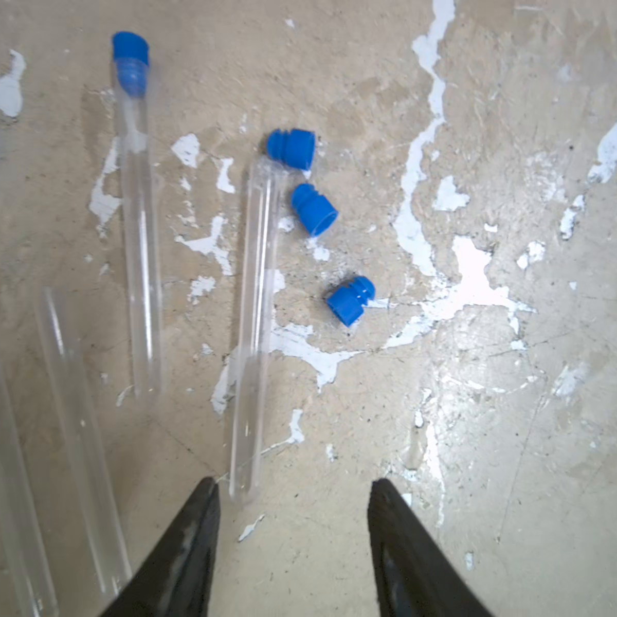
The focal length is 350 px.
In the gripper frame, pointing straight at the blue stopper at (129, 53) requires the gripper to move up.
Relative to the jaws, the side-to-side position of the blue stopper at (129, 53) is 7.8 cm to the left.
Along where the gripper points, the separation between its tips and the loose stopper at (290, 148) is 10.7 cm.
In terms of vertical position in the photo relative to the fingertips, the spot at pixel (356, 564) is further down.
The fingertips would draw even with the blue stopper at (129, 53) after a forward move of 13.5 cm.
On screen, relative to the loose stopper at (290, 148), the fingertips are lower.
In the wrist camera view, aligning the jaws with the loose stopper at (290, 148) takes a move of 0.2 cm to the left and 7.6 cm up.
